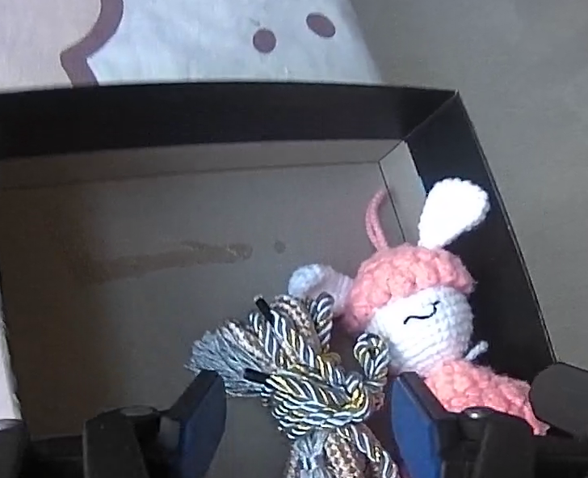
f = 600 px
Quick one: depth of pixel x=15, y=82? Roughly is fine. Around 0.25 meters.
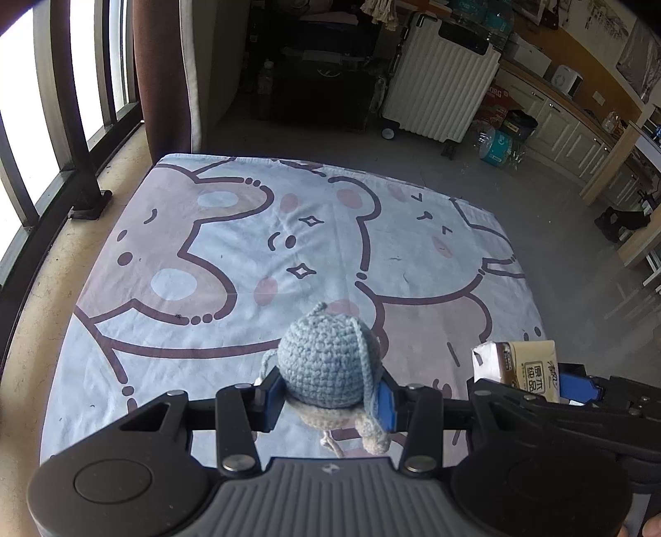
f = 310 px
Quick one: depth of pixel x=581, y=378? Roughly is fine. Around 0.16 meters.
